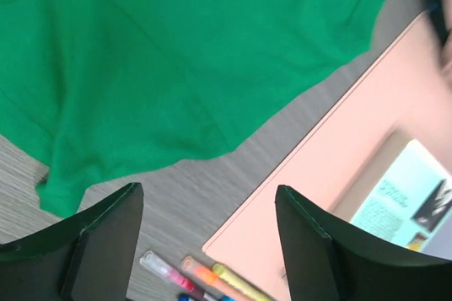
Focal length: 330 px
**Question:** Pushing the book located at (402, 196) from its right side in the image, would it travel toward the edge or the middle of the photo?
**Answer:** the middle

**Question:** In a left-to-right mirrored copy of this picture, which half holds the book: right or left?
**Answer:** left

